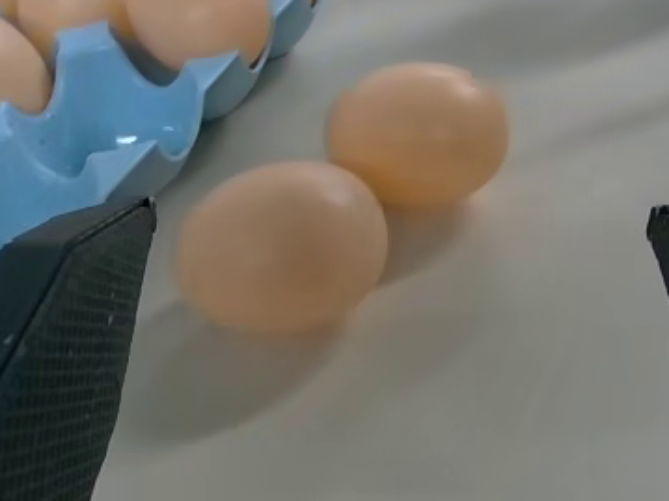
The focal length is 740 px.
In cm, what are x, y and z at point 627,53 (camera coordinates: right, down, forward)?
(10.3, -7.0, 25.1)

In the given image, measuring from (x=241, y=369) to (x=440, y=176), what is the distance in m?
0.07

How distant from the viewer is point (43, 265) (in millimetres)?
73

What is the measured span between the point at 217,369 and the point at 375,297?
4.2 centimetres

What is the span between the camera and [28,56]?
21.3 cm

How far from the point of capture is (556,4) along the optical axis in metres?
0.28

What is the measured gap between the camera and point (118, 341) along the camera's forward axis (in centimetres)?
9.0

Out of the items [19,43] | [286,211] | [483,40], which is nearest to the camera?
[286,211]

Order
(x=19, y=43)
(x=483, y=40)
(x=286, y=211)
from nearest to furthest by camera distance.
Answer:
1. (x=286, y=211)
2. (x=19, y=43)
3. (x=483, y=40)

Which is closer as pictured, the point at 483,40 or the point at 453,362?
the point at 453,362

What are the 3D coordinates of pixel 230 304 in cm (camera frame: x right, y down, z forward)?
(-2.3, 1.2, 16.5)

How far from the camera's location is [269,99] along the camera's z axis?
0.847 ft

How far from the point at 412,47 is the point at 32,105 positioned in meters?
0.14

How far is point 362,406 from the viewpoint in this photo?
163mm

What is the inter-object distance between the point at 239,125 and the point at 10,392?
0.20 metres

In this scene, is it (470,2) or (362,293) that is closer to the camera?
(362,293)

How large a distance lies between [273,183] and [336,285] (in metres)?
0.03

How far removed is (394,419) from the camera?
16.0cm

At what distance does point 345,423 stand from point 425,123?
0.239 ft

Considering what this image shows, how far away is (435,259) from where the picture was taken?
0.627 ft

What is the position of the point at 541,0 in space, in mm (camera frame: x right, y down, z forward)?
(83, -101, 286)

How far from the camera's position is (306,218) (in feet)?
0.52
